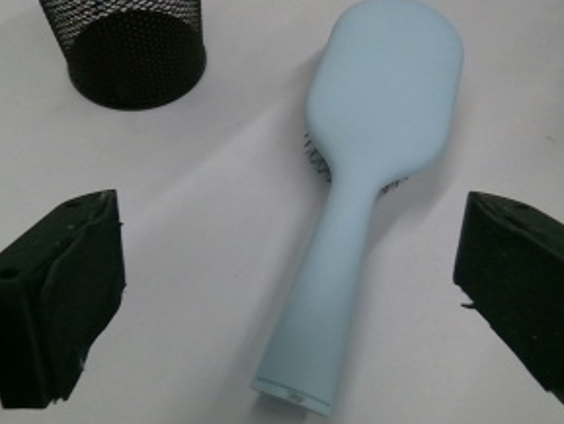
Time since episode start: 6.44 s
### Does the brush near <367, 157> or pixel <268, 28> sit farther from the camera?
Pixel <268, 28>.

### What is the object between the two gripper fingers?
It is a light blue hairbrush.

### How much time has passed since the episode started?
6.44 s have passed since the episode started.

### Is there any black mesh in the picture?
Yes, there is a black mesh holder in view.

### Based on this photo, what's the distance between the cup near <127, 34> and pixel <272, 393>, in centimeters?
About 17.1 cm.

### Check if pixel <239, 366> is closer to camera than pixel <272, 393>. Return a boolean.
False

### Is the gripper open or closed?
The gripper is open, with its two fingers well apart.

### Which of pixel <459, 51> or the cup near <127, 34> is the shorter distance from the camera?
The cup near <127, 34>.

